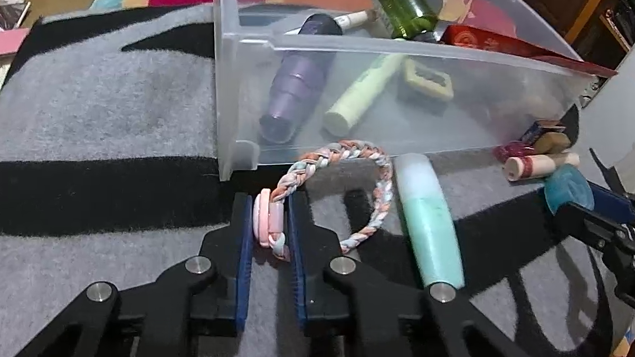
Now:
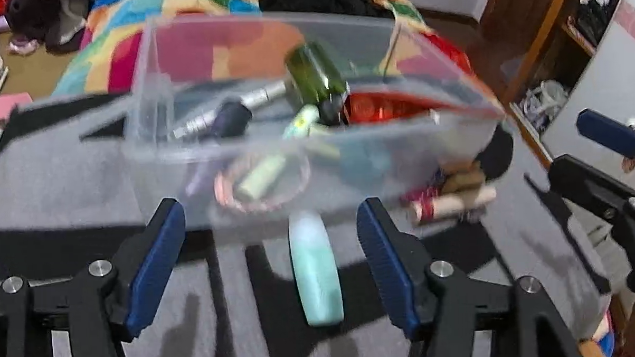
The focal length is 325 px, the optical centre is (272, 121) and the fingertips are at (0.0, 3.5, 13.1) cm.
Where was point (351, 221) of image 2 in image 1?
[451, 172]
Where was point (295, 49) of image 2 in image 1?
out of view
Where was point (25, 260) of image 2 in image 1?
[38, 206]
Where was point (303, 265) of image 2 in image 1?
[416, 217]
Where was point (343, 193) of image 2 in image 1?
[441, 137]
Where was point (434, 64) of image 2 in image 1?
[523, 13]
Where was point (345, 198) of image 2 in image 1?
[443, 144]
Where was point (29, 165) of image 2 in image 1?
[50, 78]
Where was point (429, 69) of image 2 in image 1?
[519, 18]
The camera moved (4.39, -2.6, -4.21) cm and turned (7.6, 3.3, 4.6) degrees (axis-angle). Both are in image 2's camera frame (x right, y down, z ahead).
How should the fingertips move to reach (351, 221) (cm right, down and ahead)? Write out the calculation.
Same point in image 1: (451, 172)
Lens distortion: too large to triangulate
Depth ≈ 20.7 cm
Right of the camera ≈ 5.3 cm
Down from the camera ≈ 6.7 cm
Offset = (right, down, depth) − fingertips = (5.3, 6.7, 20.7) − (0.0, 3.5, 13.1) = (5.3, 3.2, 7.6) cm
Is that point where the fingertips would close? no
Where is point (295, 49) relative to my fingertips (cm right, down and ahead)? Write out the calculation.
Same point in image 1: out of view, so can't triangulate
Depth ≈ 28.3 cm
Right of the camera = (x − centre x) × depth ÷ focal length = (295 − 272) × 28.3 ÷ 325 = 2.0 cm
Down from the camera = (y − centre y) × depth ÷ focal length = (49 − 121) × 28.3 ÷ 325 = -6.3 cm
Offset = (right, down, depth) − fingertips = (2.0, -6.3, 28.3) − (0.0, 3.5, 13.1) = (2.0, -9.8, 15.2) cm
Is that point where the fingertips would close? no
